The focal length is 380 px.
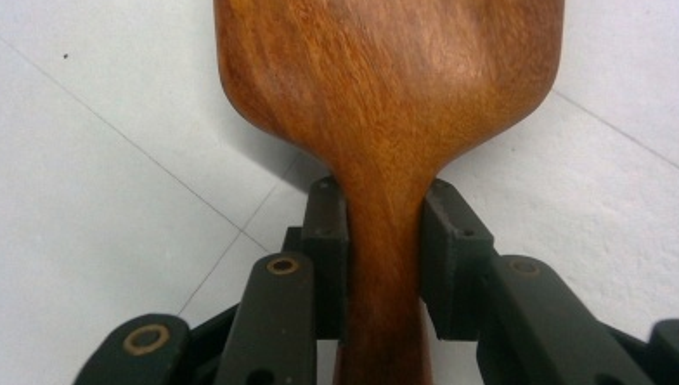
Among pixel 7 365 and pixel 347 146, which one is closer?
pixel 347 146

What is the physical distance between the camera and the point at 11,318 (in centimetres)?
12.5

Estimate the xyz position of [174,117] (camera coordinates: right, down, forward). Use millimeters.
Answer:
(-56, -25, 127)

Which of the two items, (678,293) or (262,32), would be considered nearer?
(262,32)

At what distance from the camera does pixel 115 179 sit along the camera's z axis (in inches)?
4.98

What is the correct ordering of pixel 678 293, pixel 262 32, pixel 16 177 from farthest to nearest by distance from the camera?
pixel 16 177, pixel 678 293, pixel 262 32

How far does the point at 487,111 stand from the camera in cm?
7.5

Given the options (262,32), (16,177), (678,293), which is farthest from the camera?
(16,177)

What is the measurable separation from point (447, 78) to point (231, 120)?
7.7 cm

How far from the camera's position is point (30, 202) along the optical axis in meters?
0.129

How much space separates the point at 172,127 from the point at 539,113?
0.118m

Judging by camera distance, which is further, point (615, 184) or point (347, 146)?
point (615, 184)

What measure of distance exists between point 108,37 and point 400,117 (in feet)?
0.386

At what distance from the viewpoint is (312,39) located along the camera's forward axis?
7.0 cm

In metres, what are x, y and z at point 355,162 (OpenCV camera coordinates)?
(0.003, -0.006, 0.077)

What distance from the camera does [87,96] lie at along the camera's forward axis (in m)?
0.131

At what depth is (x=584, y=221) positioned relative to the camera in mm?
110

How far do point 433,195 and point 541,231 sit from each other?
49 mm

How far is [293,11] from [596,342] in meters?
0.072

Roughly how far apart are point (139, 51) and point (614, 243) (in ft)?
0.540

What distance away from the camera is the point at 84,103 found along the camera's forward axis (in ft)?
0.429

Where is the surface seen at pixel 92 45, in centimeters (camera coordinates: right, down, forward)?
(-8.7, -5.2, 13.3)

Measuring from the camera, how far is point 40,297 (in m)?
0.125
